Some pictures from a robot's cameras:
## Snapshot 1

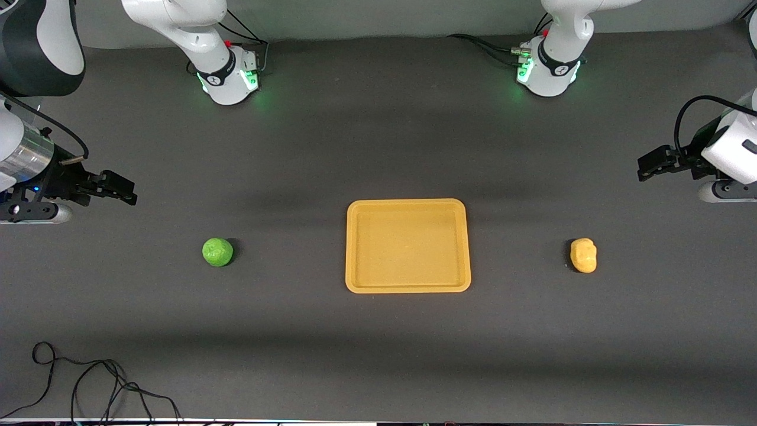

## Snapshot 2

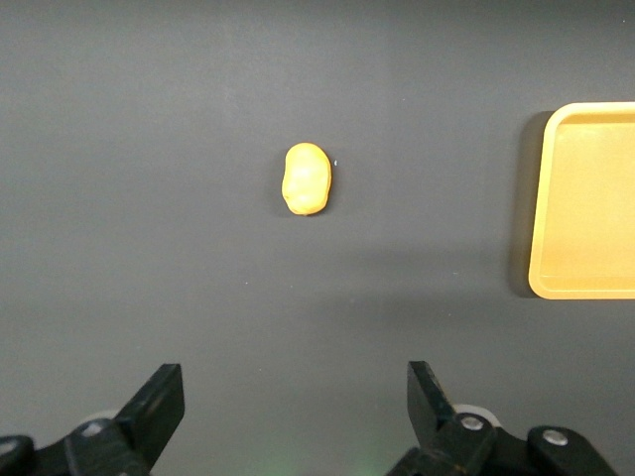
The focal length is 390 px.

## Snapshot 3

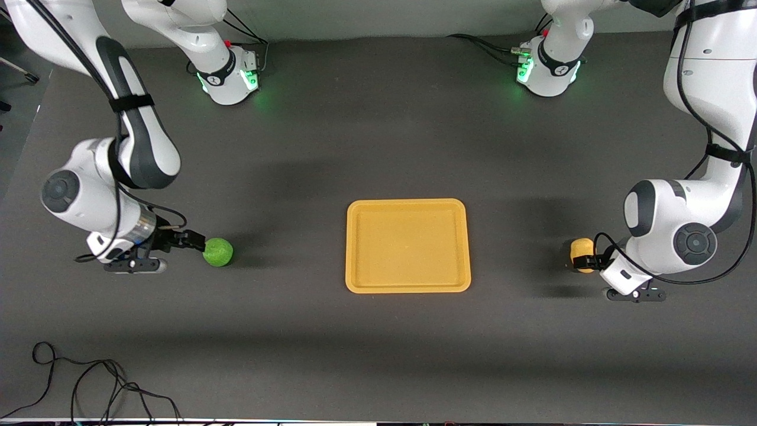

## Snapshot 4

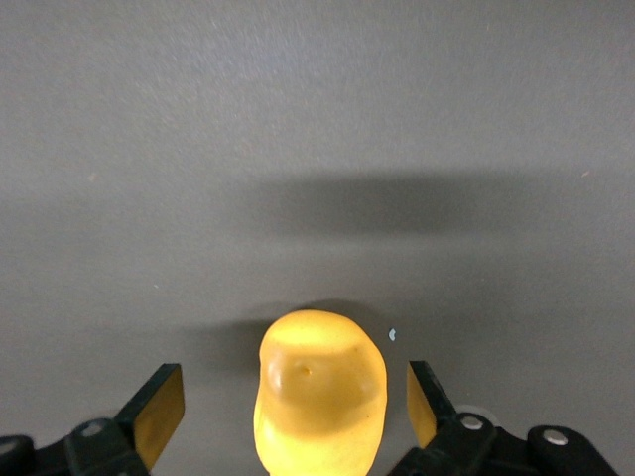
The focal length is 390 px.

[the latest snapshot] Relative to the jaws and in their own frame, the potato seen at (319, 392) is 1.0 centimetres to the right, 0.1 centimetres down and 0.3 centimetres back.
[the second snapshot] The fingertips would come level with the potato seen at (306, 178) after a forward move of 34.3 centimetres.
